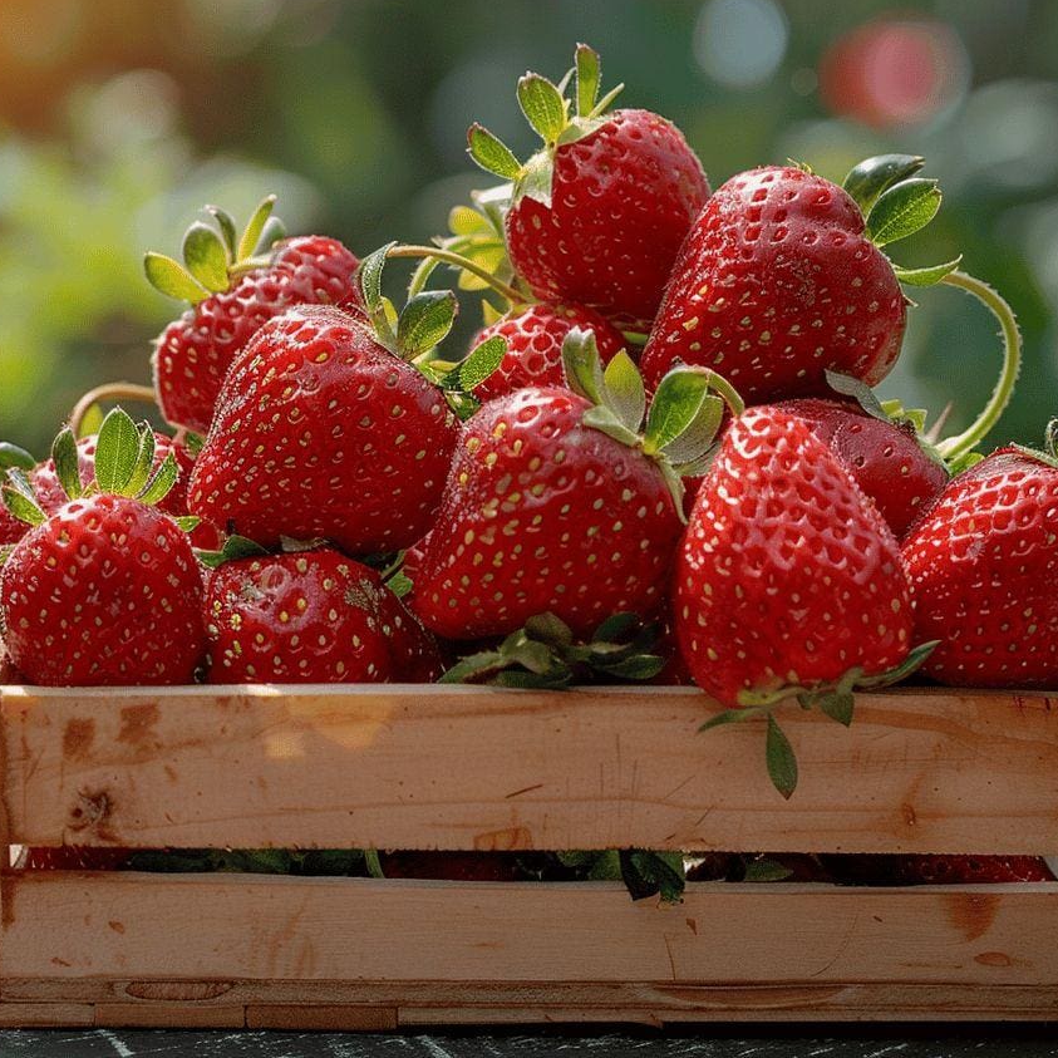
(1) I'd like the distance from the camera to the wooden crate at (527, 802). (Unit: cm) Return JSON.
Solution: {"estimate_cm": 40.7}
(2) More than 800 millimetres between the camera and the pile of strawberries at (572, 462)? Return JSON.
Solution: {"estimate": false}
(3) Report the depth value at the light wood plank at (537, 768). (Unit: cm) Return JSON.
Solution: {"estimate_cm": 40.5}
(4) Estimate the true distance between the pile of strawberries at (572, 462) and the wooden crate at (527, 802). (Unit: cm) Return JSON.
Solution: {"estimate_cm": 5.4}
